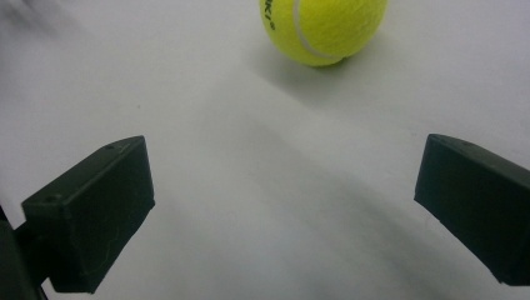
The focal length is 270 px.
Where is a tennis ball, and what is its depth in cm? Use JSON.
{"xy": [320, 30], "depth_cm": 12.6}
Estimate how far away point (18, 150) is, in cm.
20.9
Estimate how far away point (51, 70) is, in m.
0.240
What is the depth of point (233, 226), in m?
0.138
